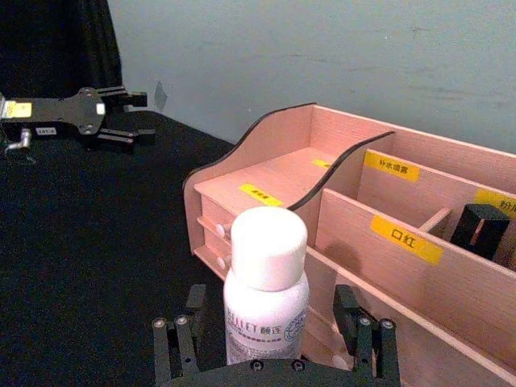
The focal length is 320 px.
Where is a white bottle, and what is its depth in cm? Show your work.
Location: (266, 286)
Endpoints: (224, 286), (307, 283)
Span in pixels = sqrt((307 - 224)^2 + (286 - 283)^2) = 83 px
Physical span: about 4.0 cm
Depth = focal length * physical span / span in pixels = 320 * 4.0 / 83 = 15.4 cm
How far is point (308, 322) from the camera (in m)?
0.24
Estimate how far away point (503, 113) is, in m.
0.32
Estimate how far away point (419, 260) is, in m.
0.21
